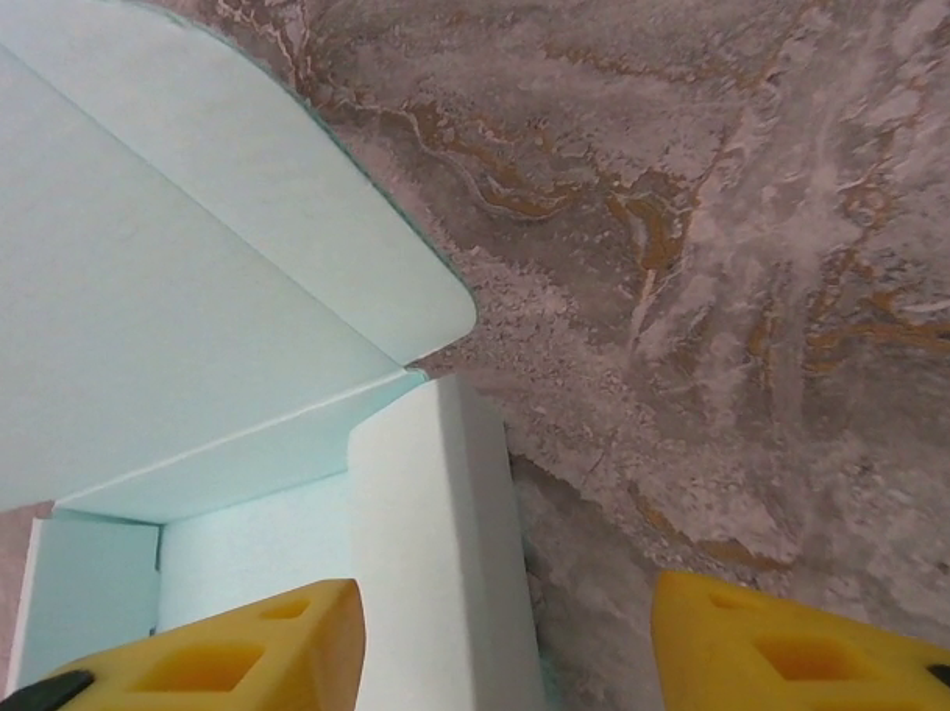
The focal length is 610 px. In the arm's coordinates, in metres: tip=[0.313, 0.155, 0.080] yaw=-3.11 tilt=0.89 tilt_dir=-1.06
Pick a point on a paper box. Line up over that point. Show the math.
Paper box: pixel (220, 303)
Going straight down, the gripper lands at: (640, 593)
Offset right in the picture: about -0.042 m
Offset up in the picture: about 0.051 m
Picture right, in the arm's axes = (cos(yaw), sin(yaw)) = (cos(-3.11), sin(-3.11)) = (-1.000, -0.032)
Picture up, in the arm's axes = (-sin(yaw), cos(yaw)) = (0.032, -1.000)
Move = offset right * picture right + offset up * picture up = -0.042 * (-1.000, -0.032) + 0.051 * (0.032, -1.000) = (0.044, -0.050) m
Target = tip + move = (0.313, 0.155) + (0.044, -0.050) = (0.357, 0.105) m
Distance to move = sqrt(0.044^2 + (-0.050)^2) = 0.067 m
Lined up already (within 0.02 m)? 0.067 >= 0.02, so no
